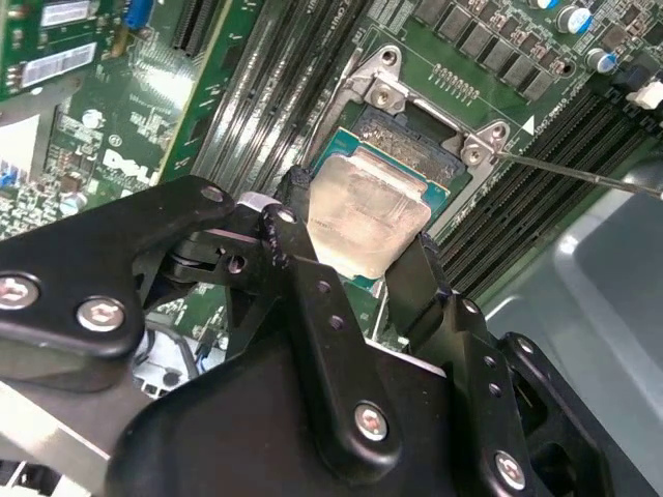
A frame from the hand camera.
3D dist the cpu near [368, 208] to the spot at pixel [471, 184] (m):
0.066
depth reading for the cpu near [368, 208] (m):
0.142
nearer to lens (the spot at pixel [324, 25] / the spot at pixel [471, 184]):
spot at pixel [324, 25]
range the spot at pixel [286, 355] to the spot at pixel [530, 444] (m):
0.064
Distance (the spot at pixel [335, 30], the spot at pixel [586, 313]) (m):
0.154
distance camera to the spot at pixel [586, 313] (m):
0.173
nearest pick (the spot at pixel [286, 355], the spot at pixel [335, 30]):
spot at pixel [286, 355]
